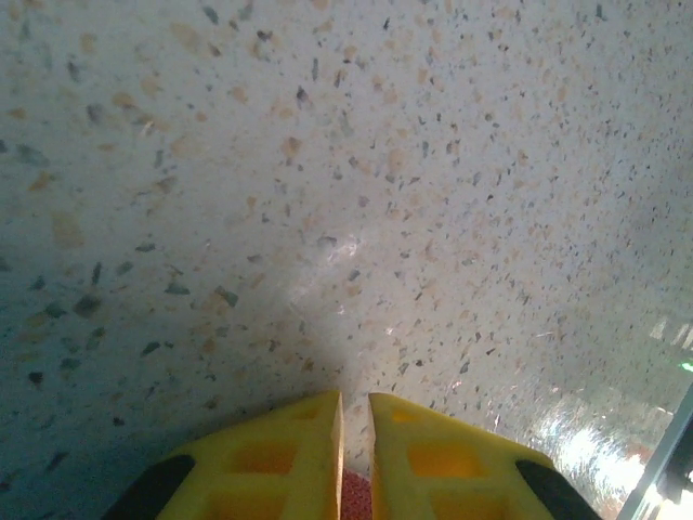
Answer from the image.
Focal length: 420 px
extra camera distance pixel [577, 78] compared to pixel [141, 434] - 0.053 m
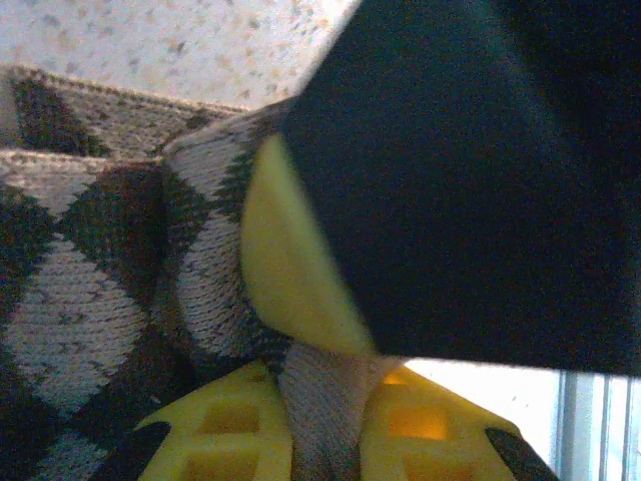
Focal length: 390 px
extra camera distance pixel [499, 384] compared to pixel [413, 399] - 0.107 m
